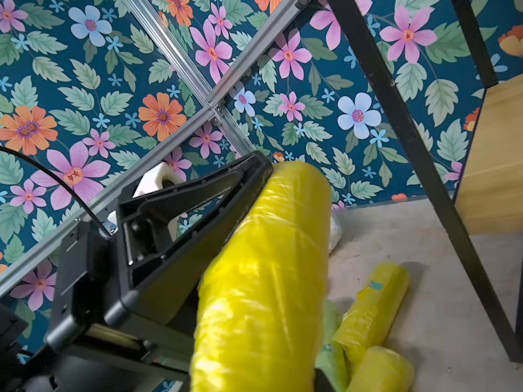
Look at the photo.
Input: Depth reading at the yellow roll at pixel (x=369, y=317), in metres?
Output: Approximately 0.357 m.
Input: What size is the yellow roll at pixel (x=369, y=317) along its longest edge, in metres?
Output: That's around 0.139 m.
